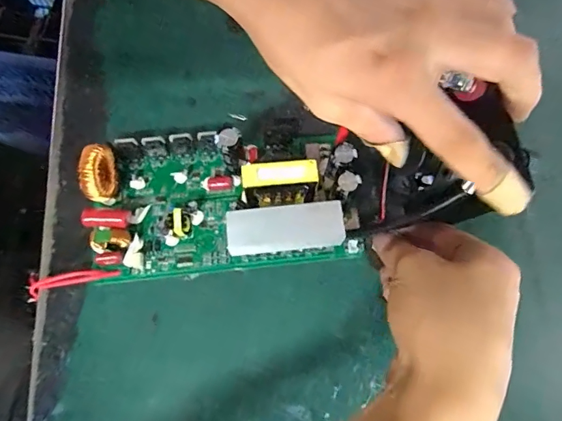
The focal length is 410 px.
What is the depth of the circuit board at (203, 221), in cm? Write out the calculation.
Endpoints: (29, 276), (359, 228)
Physical size ≈ 22.5 cm
Size in pixels = √((359 - 29)² + (276 - 228)²) = 333 px
Distance = focal length × physical size / size in pixels = 410 × 22.5 / 333 = 27.7 cm
